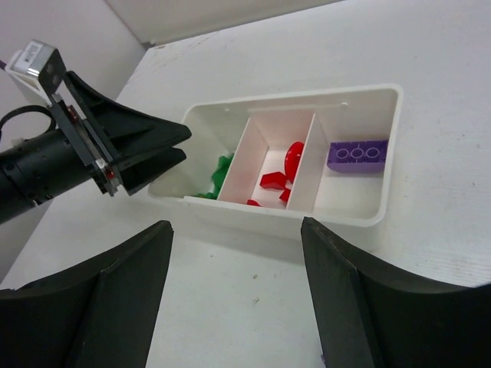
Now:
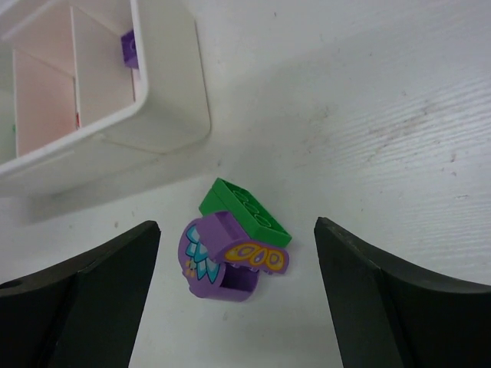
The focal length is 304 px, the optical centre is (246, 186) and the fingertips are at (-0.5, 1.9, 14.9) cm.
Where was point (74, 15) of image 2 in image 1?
[314, 119]
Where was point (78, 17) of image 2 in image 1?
[314, 121]
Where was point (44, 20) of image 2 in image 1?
[287, 112]
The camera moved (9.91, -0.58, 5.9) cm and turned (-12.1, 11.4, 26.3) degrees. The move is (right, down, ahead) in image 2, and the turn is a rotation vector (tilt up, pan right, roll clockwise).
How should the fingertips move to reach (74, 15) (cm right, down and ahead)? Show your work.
In image 1: (314, 119)
Lens distortion: small
Without the rotation = (314, 119) rotated by (12.1, -11.4, -26.3) degrees = (203, 39)
Disparity in x = 203 - 74 = 129 px
Pixels from centre = 203 - 246 = -43 px
Depth = (focal length * move right - pixels from centre * move ahead) / disparity = (304 * 9.91 - (-43) * 5.9) / 129 = (3012.64 - (-253.7)) / 129 = 3266.34 / 129 = 25.3 cm
Right of the camera: about -14.5 cm
Down from the camera: about -14.4 cm
Offset = (right, down, depth) - fingertips = (-14.5, -14.4, 25.3) - (-0.5, 1.9, 14.9) = (-14.0, -16.3, 10.4) cm
Would the fingertips close on that exact spot? no
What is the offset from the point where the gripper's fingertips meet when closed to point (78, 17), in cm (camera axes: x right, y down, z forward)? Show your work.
In image 1: (314, 121)
Lens distortion: small
Without the rotation = (314, 121) rotated by (12.1, -11.4, -26.3) degrees = (204, 42)
Disparity in x = 204 - 78 = 126 px
Pixels from centre = 204 - 246 = -42 px
Depth = (focal length * move right - pixels from centre * move ahead) / disparity = (304 * 9.91 - (-42) * 5.9) / 126 = (3012.64 - (-247.8)) / 126 = 3260.44 / 126 = 25.9 cm
Right of the camera: about -14.6 cm
Down from the camera: about -14.6 cm
Offset = (right, down, depth) - fingertips = (-14.6, -14.6, 25.9) - (-0.5, 1.9, 14.9) = (-14.1, -16.5, 11.0) cm
Would the fingertips close on that exact spot? no
